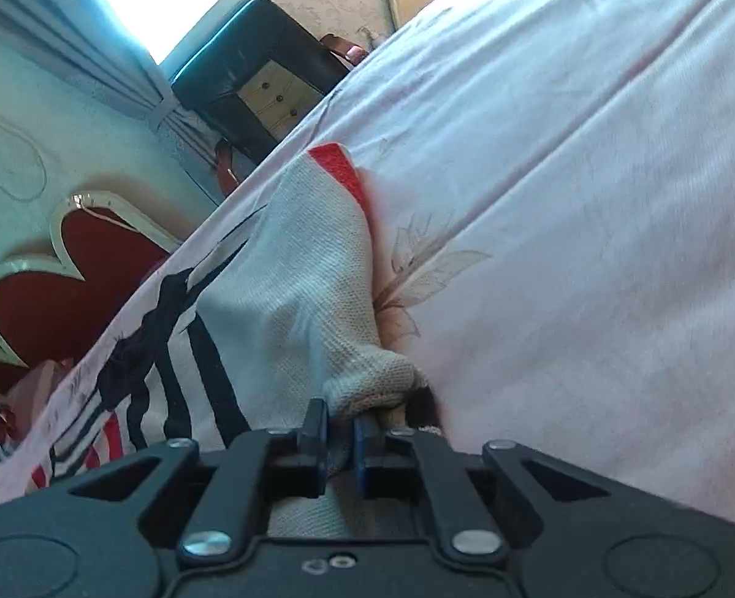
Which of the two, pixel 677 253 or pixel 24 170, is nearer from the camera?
pixel 677 253

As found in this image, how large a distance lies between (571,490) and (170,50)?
5.708ft

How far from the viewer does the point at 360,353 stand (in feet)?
0.477

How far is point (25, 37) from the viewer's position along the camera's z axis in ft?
3.310

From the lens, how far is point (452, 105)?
0.867 feet

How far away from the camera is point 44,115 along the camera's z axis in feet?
4.224

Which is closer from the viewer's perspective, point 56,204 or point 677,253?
point 677,253

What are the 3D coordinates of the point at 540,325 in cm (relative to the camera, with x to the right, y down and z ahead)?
(5.9, 0.9, 14.7)

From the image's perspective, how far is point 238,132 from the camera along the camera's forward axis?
1399mm

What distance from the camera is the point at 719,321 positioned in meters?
0.102

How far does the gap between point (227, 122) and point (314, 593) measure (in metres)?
1.537

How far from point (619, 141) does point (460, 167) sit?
0.086 metres

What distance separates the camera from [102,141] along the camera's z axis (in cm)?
142.4

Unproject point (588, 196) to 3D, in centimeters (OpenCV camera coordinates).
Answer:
(8.6, -4.0, 16.0)

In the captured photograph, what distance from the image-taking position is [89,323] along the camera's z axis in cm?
174.9

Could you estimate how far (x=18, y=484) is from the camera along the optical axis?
1.732ft

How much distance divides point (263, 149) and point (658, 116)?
1.428 meters

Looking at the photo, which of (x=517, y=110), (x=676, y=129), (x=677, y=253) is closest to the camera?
(x=677, y=253)

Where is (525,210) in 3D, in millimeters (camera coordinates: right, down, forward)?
(66, -37, 180)

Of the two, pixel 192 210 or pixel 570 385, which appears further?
pixel 192 210

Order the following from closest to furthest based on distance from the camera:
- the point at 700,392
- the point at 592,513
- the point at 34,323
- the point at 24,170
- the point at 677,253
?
the point at 592,513, the point at 700,392, the point at 677,253, the point at 24,170, the point at 34,323

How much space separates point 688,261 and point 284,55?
1463 millimetres

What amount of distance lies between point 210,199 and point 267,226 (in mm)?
1550
